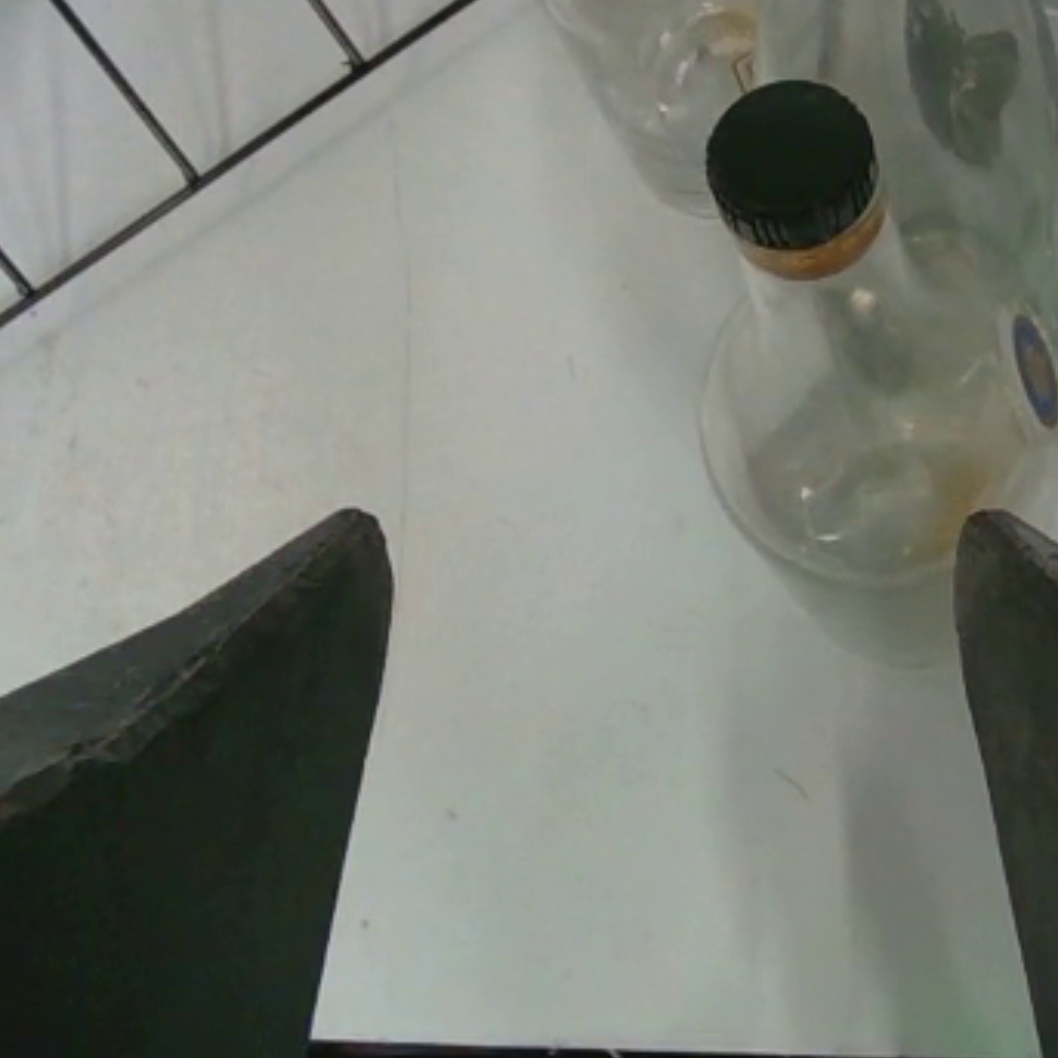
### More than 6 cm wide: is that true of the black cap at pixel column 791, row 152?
No.

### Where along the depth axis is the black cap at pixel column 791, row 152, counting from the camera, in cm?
It's 21.8 cm away.

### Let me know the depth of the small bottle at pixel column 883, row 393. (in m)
0.276 m or so.

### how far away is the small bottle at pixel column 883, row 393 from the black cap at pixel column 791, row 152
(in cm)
Around 7.5 cm.

